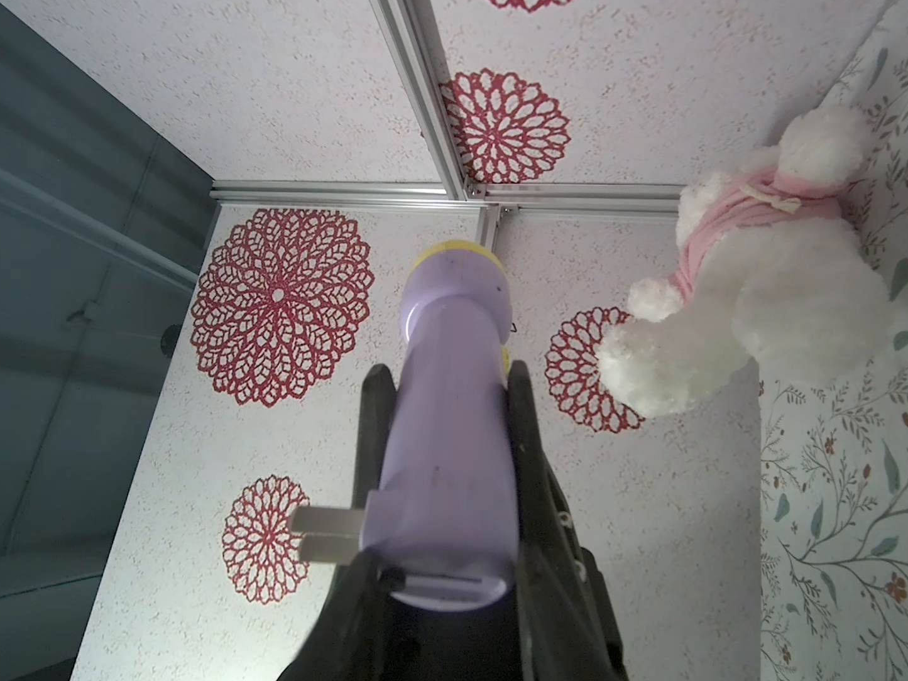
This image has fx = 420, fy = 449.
Query: How far are the tips of the gripper jaws from the plug in centimetres?
Result: 3.2
